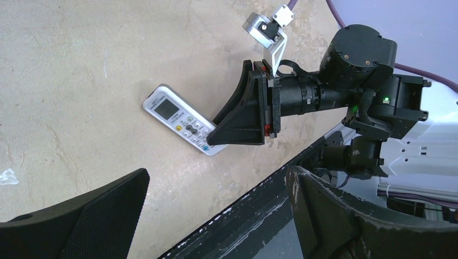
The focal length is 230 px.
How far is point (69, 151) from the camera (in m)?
0.27
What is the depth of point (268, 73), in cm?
28.5
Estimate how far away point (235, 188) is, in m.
0.42
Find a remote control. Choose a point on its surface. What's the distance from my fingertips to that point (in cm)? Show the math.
Where the fingertips would meet: at (220, 169), depth ~ 14.8 cm
Remote control: at (166, 105), depth ~ 30.8 cm
Forward = object depth - fingertip depth = 30.8 - 14.8 = 16.0 cm
Right of the fingertips ~ -8.0 cm
Down from the fingertips ~ -5.9 cm
Distance = sqrt(forward**2 + right**2 + down**2) = sqrt(16.0**2 + (-8.0)**2 + (-5.9)**2) = 18.8 cm
